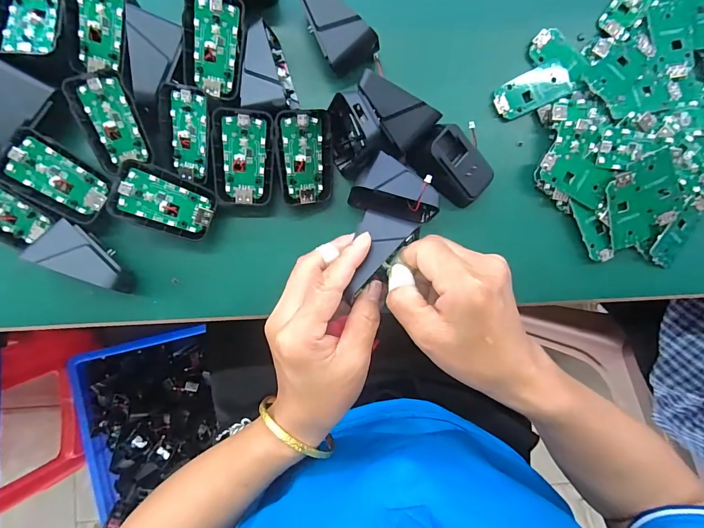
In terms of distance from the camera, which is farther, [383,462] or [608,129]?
[608,129]

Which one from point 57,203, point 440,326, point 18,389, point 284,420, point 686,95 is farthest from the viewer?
point 18,389

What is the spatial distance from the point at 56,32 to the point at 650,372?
0.744 m

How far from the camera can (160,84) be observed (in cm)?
28.2

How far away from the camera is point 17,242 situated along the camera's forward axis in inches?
11.70

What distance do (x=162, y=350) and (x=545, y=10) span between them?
36.69 inches

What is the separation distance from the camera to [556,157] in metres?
0.313

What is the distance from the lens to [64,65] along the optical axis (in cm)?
28.7

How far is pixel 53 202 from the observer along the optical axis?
0.287 meters

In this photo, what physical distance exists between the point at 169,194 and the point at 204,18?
13.3 cm

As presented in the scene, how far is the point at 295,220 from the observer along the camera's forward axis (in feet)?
1.082

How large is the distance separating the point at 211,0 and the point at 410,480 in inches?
14.36

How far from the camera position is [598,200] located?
0.324m

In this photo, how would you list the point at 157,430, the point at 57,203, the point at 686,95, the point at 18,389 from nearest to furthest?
the point at 57,203, the point at 686,95, the point at 157,430, the point at 18,389

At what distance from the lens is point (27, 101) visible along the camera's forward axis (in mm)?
274

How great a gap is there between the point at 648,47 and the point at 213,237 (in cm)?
40.0

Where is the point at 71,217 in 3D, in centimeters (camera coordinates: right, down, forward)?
(-21.2, -3.5, 28.8)

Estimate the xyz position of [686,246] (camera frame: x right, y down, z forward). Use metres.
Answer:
(0.296, -0.015, 0.338)

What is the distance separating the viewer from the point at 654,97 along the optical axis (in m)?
0.318

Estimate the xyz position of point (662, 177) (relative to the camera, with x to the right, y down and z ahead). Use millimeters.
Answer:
(253, -71, 311)

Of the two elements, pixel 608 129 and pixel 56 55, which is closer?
pixel 56 55

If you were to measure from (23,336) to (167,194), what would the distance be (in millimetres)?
842
